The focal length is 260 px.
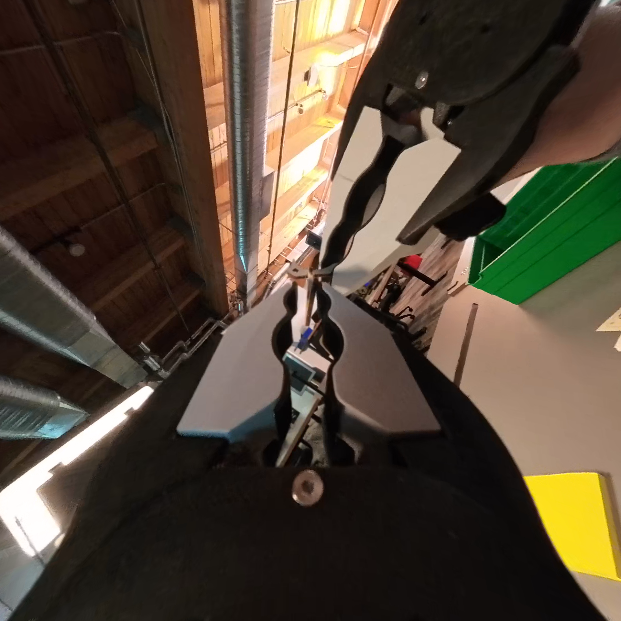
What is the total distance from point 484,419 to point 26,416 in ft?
11.263

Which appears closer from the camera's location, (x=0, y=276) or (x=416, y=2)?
(x=416, y=2)

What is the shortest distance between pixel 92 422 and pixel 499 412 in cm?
61.5

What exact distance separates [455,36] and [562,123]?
0.054 m

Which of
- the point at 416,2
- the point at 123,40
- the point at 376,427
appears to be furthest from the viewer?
the point at 123,40

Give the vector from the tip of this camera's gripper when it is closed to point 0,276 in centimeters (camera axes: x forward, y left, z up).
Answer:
(146.4, 192.4, 19.5)

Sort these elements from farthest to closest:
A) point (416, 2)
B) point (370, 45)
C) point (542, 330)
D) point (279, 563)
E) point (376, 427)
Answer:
point (370, 45) → point (542, 330) → point (416, 2) → point (376, 427) → point (279, 563)

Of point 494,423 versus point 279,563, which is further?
point 494,423

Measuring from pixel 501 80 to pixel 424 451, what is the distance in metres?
0.118

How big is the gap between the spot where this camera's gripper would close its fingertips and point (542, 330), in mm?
455

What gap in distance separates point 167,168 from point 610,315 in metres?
3.503

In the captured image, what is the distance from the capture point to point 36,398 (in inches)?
89.36

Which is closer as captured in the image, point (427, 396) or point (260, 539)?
point (260, 539)

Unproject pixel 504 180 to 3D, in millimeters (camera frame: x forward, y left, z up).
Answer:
(120, -90, 60)

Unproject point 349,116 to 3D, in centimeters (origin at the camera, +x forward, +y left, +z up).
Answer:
(14.2, -2.1, 10.5)

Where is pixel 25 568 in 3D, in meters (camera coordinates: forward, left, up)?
(3.284, 3.590, -3.252)

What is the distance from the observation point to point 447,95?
0.100 m

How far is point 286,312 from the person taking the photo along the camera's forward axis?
4.17 inches

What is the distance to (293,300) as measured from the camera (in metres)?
0.119

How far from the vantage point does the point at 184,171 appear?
269.0 cm

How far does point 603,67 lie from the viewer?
0.094 meters

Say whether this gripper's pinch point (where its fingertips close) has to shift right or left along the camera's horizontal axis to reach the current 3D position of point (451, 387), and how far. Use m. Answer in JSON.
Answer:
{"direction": "right", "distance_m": 0.041}

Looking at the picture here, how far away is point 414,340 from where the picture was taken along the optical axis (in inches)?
124.02

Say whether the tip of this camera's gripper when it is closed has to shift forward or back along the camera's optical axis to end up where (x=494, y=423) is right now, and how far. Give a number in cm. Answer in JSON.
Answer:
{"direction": "forward", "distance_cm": 24.2}

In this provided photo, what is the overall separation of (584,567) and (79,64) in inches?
125.28

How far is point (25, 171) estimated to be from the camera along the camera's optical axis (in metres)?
1.817

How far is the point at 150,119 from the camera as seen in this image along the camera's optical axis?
232.6cm
